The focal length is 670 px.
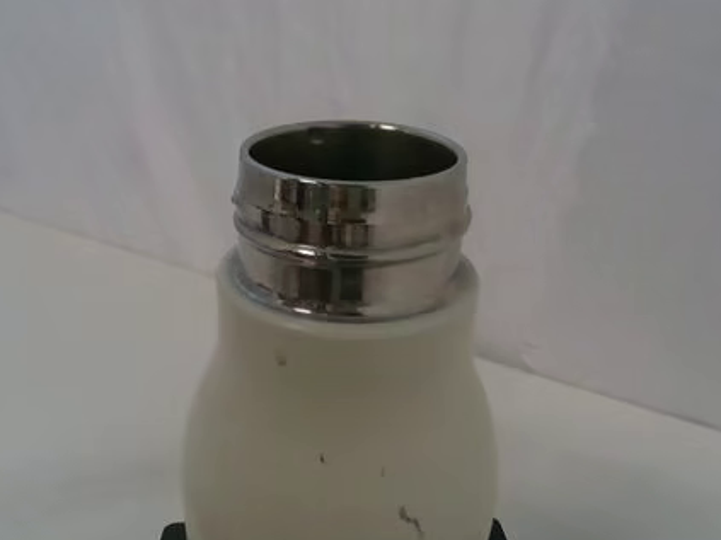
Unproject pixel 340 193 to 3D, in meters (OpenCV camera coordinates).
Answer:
(-0.003, -0.012, 0.107)

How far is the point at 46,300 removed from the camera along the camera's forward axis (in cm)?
52.7

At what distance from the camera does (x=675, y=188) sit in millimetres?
365

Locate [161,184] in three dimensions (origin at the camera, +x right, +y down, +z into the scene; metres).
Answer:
(-0.163, -0.070, 0.544)

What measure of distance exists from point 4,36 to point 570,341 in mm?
510

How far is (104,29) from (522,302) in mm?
362

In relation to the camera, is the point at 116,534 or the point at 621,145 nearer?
the point at 116,534

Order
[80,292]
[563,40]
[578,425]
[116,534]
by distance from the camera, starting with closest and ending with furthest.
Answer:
[116,534]
[563,40]
[578,425]
[80,292]

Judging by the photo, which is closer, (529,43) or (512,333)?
(529,43)

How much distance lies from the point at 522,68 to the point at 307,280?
301 mm

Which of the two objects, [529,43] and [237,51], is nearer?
[529,43]

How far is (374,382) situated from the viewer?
116 mm

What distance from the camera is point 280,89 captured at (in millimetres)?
451

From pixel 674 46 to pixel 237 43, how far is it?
0.260 metres

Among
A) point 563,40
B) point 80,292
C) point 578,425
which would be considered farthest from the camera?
point 80,292

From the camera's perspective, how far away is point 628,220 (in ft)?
1.257

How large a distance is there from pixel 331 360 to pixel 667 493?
317 millimetres

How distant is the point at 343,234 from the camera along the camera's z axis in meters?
0.109

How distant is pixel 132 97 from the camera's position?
0.517 metres

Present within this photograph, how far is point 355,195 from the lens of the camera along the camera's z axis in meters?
0.108

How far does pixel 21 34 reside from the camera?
1.789 ft

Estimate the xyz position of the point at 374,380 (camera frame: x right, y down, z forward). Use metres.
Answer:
(0.002, 0.019, 0.116)

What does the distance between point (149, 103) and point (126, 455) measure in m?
0.277
